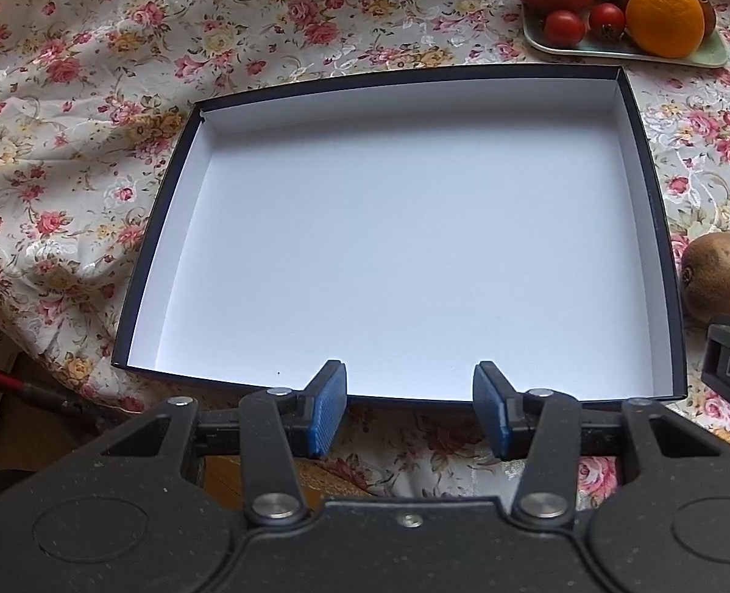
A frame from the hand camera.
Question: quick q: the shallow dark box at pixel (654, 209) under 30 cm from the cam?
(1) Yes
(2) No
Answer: 1

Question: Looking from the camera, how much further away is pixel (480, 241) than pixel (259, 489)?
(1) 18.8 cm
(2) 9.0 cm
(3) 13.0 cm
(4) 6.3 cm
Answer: 1

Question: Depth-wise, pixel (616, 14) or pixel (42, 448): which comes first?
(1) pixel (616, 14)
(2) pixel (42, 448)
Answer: 1

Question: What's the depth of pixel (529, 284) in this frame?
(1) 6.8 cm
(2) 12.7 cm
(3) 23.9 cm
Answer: 3

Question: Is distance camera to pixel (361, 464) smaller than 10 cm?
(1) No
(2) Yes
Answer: 1

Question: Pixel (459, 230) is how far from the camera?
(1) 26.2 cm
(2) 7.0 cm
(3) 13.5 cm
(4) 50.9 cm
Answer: 1

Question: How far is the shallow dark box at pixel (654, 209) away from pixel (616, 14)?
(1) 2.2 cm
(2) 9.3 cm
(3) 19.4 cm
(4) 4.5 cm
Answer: 3

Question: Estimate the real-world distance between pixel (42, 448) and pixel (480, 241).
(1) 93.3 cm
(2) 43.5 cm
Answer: 1

